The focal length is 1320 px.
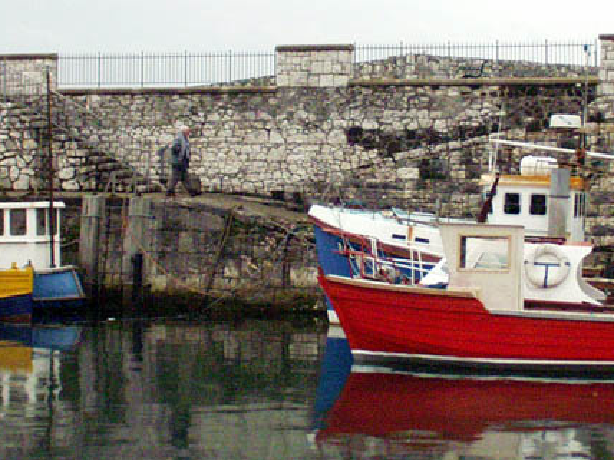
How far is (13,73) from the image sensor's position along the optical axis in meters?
24.1

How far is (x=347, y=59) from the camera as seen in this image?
74.9 ft

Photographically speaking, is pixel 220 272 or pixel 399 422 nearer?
pixel 399 422

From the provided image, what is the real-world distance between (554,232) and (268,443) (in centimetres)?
781

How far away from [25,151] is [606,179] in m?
10.3

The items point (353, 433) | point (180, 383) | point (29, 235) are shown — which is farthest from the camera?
point (29, 235)

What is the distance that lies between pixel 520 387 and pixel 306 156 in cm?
950

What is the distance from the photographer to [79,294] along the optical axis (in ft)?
69.0

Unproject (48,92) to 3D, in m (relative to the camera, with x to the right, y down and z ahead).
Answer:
(-4.39, -2.34, 22.48)

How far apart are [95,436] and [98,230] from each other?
36.4 ft

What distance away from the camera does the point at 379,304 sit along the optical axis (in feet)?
49.4

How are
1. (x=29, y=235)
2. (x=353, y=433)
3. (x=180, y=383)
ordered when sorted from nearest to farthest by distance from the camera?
(x=353, y=433)
(x=180, y=383)
(x=29, y=235)

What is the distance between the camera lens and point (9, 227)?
2159 cm

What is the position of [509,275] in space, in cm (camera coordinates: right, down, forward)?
(227, 51, 1479)

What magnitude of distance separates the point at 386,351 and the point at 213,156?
8921mm

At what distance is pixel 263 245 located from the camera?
21.5m

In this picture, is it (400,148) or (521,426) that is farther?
(400,148)

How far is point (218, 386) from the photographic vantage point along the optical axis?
46.2 feet

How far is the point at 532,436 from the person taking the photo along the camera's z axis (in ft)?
36.8

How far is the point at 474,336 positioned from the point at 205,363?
330cm

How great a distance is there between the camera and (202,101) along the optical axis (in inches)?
922

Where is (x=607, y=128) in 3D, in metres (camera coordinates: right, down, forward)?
(4.90, -1.66, 21.53)
